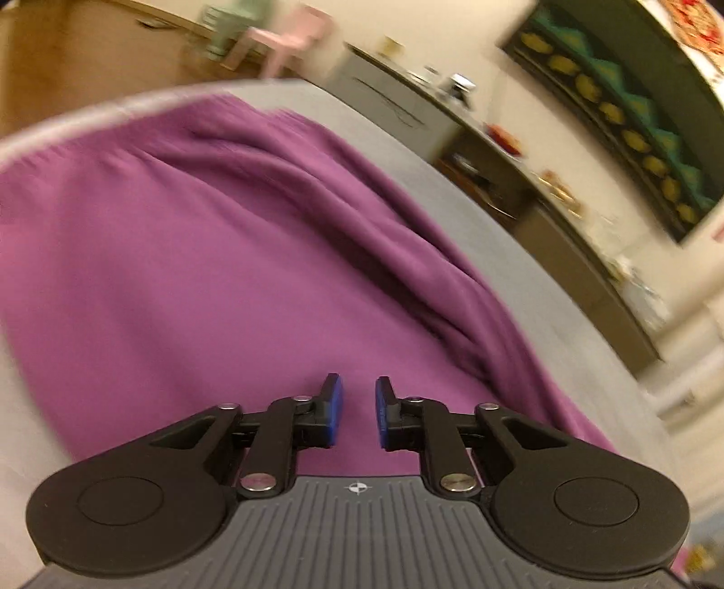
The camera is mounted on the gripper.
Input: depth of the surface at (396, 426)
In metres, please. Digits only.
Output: 0.094
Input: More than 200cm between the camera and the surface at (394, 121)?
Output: no
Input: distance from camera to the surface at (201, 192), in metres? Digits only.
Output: 0.174
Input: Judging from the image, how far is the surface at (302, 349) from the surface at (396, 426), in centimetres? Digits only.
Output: 7.3
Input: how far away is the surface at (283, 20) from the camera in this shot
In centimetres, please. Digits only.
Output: 145.6
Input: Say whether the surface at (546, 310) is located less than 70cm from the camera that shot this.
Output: yes
